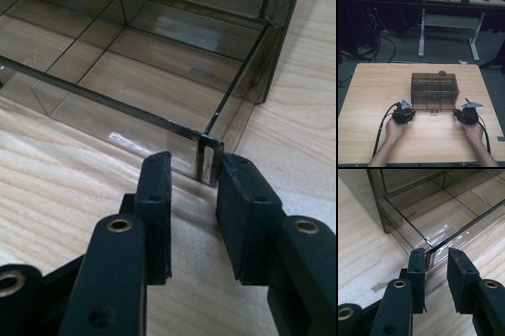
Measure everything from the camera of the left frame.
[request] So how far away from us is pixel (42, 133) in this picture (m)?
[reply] Estimated at 0.134 m.
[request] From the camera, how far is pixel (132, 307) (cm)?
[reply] 4.8 cm.
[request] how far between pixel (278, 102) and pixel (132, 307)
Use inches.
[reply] Roughly 4.4 in.
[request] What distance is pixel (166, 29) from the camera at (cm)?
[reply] It's about 15.9 cm away.
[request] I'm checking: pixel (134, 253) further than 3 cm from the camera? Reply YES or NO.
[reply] YES
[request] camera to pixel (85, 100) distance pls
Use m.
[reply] Its depth is about 0.097 m.
